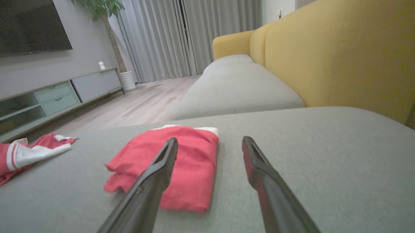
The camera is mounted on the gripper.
Question: Give me the depth of the garment at column 181, row 165. Report lengths in inches. Format: JSON
Answer: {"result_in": 9}

Question: Of the surface at column 216, row 46 and the surface at column 114, row 61, which sits deeper in the scene? Format: JSON
Answer: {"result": "surface at column 114, row 61"}

Question: Tell me the distance from the viewpoint to the surface at column 38, row 105. Report lengths in inches. Format: JSON
Answer: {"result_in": 65}

Question: which one closer to camera, the surface at column 204, row 101 or the surface at column 337, row 70? Format: JSON
Answer: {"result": "surface at column 337, row 70"}

